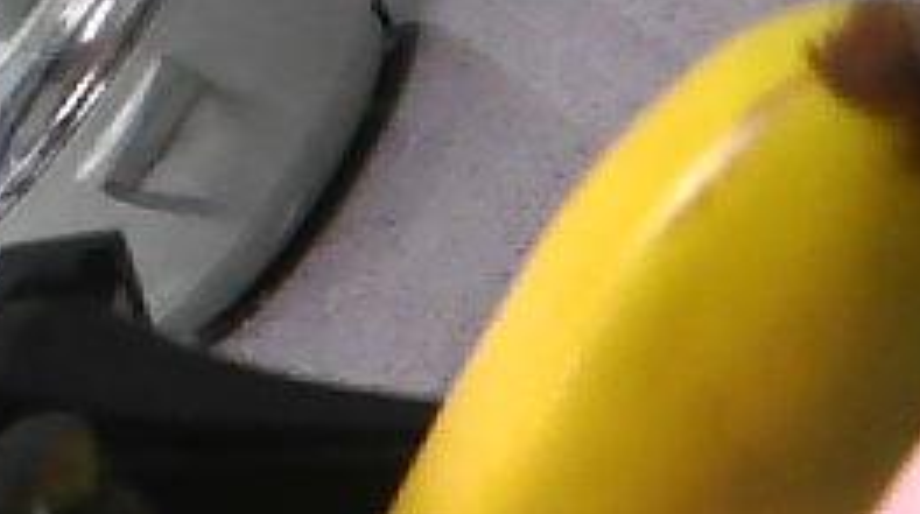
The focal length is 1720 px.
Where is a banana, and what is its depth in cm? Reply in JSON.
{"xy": [701, 382], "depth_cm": 12.1}
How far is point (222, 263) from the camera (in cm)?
88.8
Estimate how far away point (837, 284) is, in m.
0.11
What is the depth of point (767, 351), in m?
0.12
